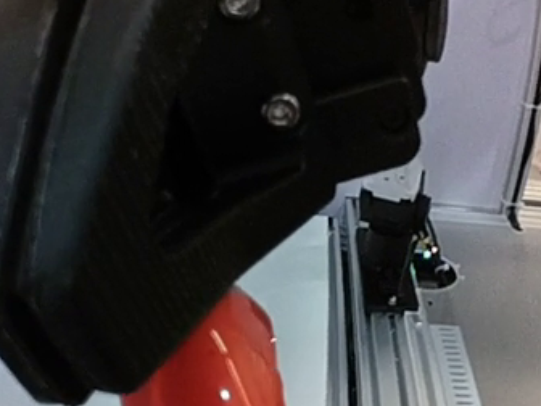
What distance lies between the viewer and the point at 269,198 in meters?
0.085

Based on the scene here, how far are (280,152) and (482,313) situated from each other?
64.4cm

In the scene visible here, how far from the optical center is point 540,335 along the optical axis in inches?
24.46

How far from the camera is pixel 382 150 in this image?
4.50 inches

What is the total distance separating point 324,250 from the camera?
30.93 inches

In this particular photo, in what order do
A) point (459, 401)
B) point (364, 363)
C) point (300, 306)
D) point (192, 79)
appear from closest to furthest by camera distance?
point (192, 79)
point (459, 401)
point (364, 363)
point (300, 306)

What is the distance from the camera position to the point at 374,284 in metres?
0.691

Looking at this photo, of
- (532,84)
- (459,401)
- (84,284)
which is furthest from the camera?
(532,84)

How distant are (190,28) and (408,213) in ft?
2.008

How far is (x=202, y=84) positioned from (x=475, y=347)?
603 millimetres

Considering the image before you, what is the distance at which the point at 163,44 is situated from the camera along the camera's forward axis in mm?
61

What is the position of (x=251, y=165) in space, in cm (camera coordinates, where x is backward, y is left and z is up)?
(-9.7, 0.3, 0.7)

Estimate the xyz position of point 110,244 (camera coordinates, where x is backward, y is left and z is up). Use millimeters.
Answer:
(-47, 14, -4)

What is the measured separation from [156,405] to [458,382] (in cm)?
55.7

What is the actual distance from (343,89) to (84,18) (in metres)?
0.061

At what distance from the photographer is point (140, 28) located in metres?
0.058

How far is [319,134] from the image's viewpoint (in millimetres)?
102

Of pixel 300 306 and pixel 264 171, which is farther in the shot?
pixel 300 306

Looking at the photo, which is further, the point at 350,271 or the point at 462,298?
the point at 350,271

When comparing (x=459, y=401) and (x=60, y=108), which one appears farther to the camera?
(x=459, y=401)

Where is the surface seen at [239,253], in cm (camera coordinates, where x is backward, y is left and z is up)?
(-7.4, 0.4, -0.7)

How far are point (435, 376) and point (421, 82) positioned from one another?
512 mm

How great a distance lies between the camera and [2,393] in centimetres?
49.6
